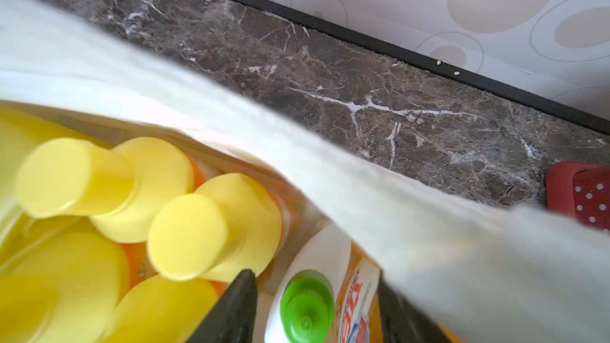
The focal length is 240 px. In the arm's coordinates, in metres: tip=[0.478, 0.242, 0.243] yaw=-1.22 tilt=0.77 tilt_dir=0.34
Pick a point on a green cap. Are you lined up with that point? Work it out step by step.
Green cap: at (307, 306)
Where the gripper would land if lowered vertically: (317, 265)
Offset right in the image ≈ -0.005 m
Offset up in the image ≈ -0.015 m
Image right, in the arm's axes = (cos(yaw), sin(yaw)) = (cos(-1.22), sin(-1.22)) = (0.344, -0.939)
Image up, in the arm's axes = (-sin(yaw), cos(yaw)) = (0.939, 0.344)
Move = offset right × image right + offset up × image up = -0.005 × (0.344, -0.939) + (-0.015) × (0.939, 0.344) = (-0.016, 0.000) m
Goal = tip + move = (0.478, 0.242) + (-0.016, 0.000) = (0.462, 0.242) m
Length of the move = √((-0.016)² + 0.000²) = 0.016 m
Lined up (within 0.02 m)? 0.016 < 0.02, so yes
